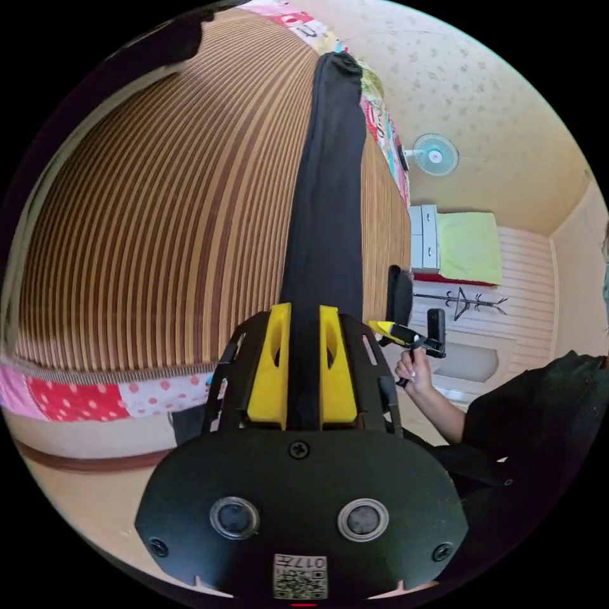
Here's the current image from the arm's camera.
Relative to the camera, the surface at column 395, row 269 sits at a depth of 89.1 cm.
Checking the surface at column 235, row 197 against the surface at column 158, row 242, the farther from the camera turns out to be the surface at column 235, row 197.
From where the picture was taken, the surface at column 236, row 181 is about 21.8 cm away.
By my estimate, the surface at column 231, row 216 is 22.6 cm from the camera.
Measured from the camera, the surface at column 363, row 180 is 53.5 cm away.
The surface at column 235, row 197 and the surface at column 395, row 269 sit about 89.1 cm from each other.
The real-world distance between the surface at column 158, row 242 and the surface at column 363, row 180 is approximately 66.7 cm.
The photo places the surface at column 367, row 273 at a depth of 60.9 cm.
